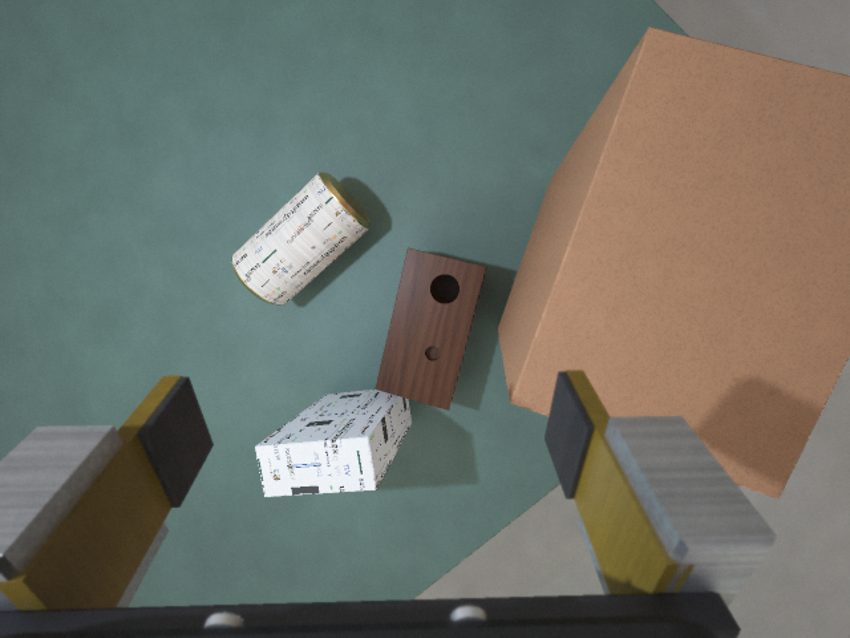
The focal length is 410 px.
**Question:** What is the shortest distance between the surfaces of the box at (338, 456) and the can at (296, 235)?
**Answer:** 0.102 m

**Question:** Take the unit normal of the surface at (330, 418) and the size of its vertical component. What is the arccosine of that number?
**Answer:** 90 deg

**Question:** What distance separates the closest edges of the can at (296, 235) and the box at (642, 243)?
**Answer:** 0.145 m

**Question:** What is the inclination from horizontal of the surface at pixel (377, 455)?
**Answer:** 89 deg

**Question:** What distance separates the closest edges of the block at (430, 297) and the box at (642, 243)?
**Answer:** 0.025 m

